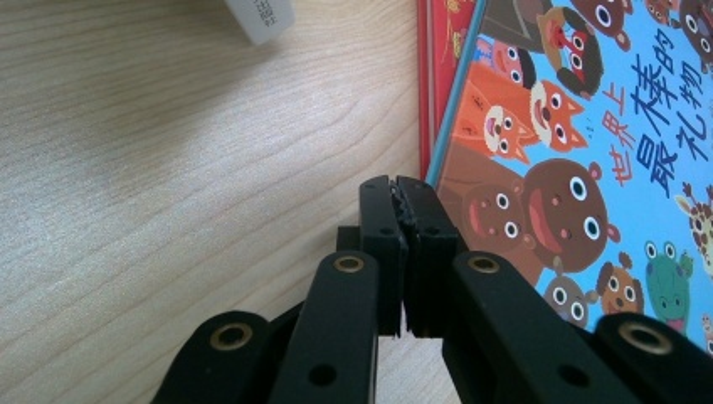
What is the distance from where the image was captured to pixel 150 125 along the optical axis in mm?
101

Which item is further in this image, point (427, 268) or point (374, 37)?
point (374, 37)

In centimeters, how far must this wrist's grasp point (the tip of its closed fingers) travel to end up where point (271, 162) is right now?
3.9

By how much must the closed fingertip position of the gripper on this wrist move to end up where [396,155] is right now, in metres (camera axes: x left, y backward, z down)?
(-0.005, -0.022, -0.019)

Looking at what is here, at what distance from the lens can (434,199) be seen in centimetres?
9.3

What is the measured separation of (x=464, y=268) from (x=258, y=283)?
0.061 metres

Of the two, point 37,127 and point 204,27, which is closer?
point 37,127

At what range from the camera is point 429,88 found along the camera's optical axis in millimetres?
140

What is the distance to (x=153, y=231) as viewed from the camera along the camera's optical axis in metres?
0.096

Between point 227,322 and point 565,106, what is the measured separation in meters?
0.169

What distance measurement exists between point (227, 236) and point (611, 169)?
17.1cm

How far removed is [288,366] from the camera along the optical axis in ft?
0.164

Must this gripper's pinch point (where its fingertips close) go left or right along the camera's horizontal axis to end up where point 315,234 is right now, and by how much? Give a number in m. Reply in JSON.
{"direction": "left", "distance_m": 0.023}

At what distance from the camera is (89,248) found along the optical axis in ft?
0.294

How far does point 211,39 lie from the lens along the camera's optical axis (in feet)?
0.373

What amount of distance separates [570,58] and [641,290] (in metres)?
0.112

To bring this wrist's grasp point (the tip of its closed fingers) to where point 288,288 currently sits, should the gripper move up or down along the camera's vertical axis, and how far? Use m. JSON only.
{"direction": "down", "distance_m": 0.024}

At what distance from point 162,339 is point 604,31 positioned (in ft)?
0.778

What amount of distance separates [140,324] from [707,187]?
0.879 feet

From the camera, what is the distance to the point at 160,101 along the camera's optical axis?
0.104 m

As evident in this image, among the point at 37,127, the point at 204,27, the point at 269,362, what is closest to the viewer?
the point at 269,362

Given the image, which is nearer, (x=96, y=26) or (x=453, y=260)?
(x=453, y=260)

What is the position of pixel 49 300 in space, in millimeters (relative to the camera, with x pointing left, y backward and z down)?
(72, -85, 23)

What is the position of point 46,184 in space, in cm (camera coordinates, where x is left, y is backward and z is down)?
(7.6, -8.9, -0.4)

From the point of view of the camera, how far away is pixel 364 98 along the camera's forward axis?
0.437 ft

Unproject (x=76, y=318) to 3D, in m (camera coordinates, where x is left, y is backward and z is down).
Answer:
(0.067, -0.086, 0.028)

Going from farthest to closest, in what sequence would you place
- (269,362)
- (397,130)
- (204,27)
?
(397,130) → (204,27) → (269,362)
